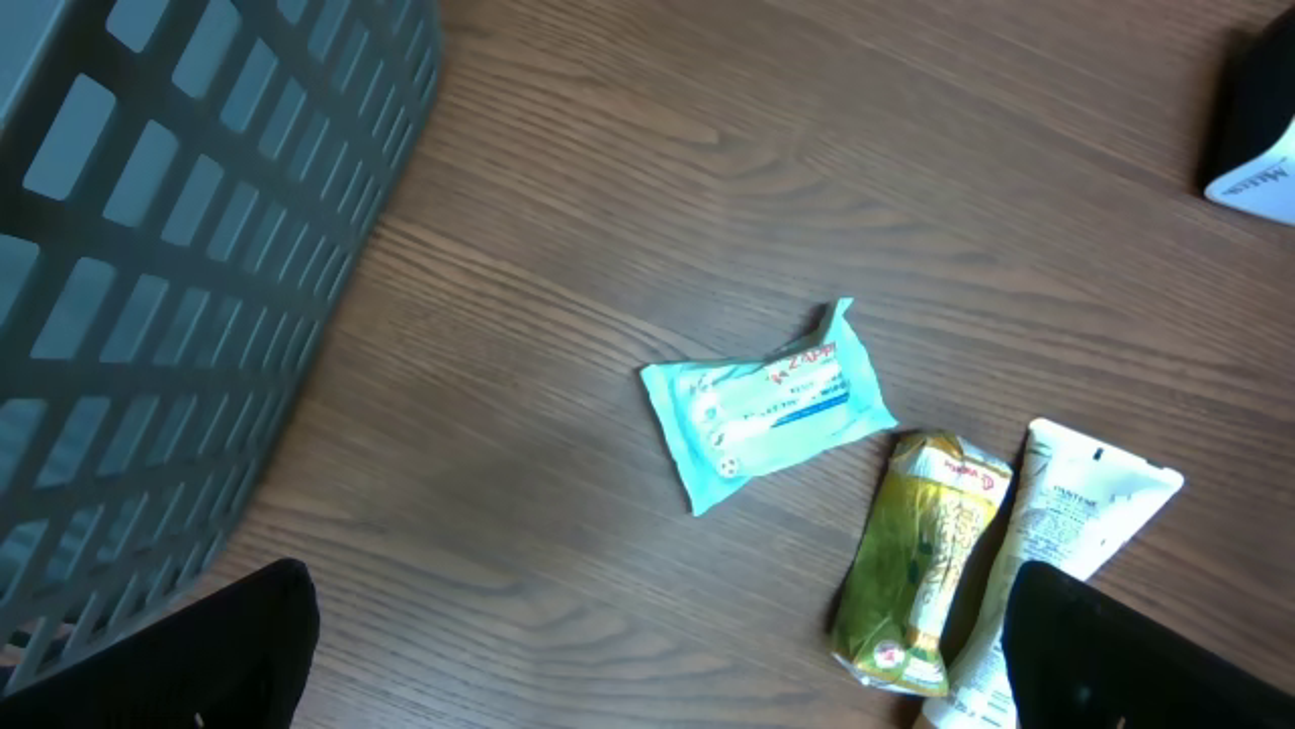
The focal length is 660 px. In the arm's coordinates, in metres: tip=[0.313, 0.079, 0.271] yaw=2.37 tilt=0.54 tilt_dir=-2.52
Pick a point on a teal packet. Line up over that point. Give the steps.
Teal packet: pixel (753, 416)
Where the gripper would land: (597, 464)
Gap right in the image ≈ 0.082 m
Gap up in the image ≈ 0.027 m
Image right, in the arm's axes = (cos(yaw), sin(yaw)) = (cos(2.37), sin(2.37)) = (-0.717, 0.697)
Image up, in the arm's axes = (-sin(yaw), cos(yaw)) = (-0.697, -0.717)
Move = gap right × image right + gap up × image up = 0.082 × (-0.717, 0.697) + 0.027 × (-0.697, -0.717) = (-0.078, 0.038) m
Goal = tip + move = (0.313, 0.079) + (-0.078, 0.038) = (0.235, 0.117) m
Distance to move = √((-0.078)² + 0.038²) = 0.087 m
Lined up before the move (within 0.02 m)? 0.087 ≥ 0.02, so no
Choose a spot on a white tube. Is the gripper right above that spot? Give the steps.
White tube: pixel (1095, 489)
Where the gripper would land: (597, 464)
Gap right in the image ≈ 0.272 m
Gap up in the image ≈ -0.012 m
Image right, in the arm's axes = (cos(yaw), sin(yaw)) = (cos(2.37), sin(2.37)) = (-0.717, 0.697)
Image up, in the arm's axes = (-sin(yaw), cos(yaw)) = (-0.697, -0.717)
Move = gap right × image right + gap up × image up = 0.272 × (-0.717, 0.697) + (-0.012) × (-0.697, -0.717) = (-0.187, 0.198) m
Goal = tip + move = (0.313, 0.079) + (-0.187, 0.198) = (0.126, 0.277) m
Distance to move = √((-0.187)² + 0.198²) = 0.272 m
Lined up (within 0.02 m)? 0.272 ≥ 0.02, so no
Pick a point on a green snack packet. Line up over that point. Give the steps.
Green snack packet: pixel (945, 482)
Where the gripper would land: (597, 464)
Gap right in the image ≈ 0.180 m
Gap up in the image ≈ -0.007 m
Image right, in the arm's axes = (cos(yaw), sin(yaw)) = (cos(2.37), sin(2.37)) = (-0.717, 0.697)
Image up, in the arm's axes = (-sin(yaw), cos(yaw)) = (-0.697, -0.717)
Move = gap right × image right + gap up × image up = 0.180 × (-0.717, 0.697) + (-0.007) × (-0.697, -0.717) = (-0.124, 0.130) m
Goal = tip + move = (0.313, 0.079) + (-0.124, 0.130) = (0.189, 0.209) m
Distance to move = √((-0.124)² + 0.130²) = 0.180 m
Lined up before the move (within 0.02 m)? 0.180 ≥ 0.02, so no
